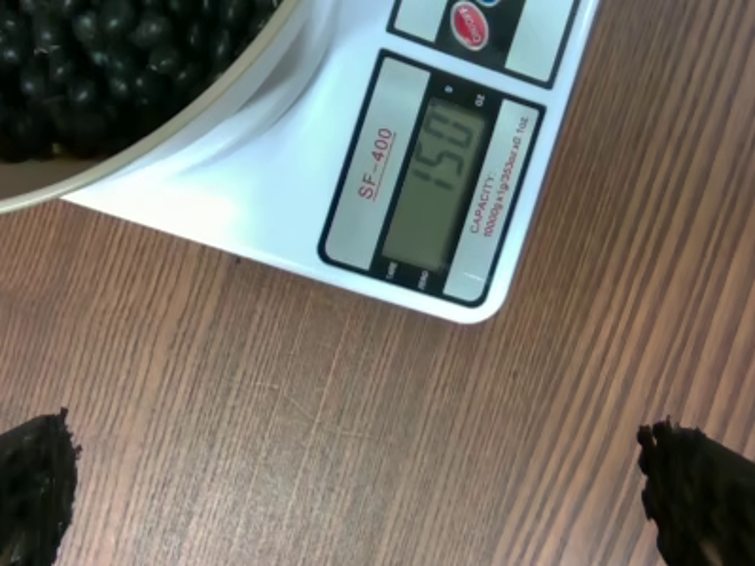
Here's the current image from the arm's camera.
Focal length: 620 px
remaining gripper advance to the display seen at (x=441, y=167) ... 11 cm.
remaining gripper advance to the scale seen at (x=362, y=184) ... 11 cm.
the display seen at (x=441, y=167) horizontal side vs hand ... Right.
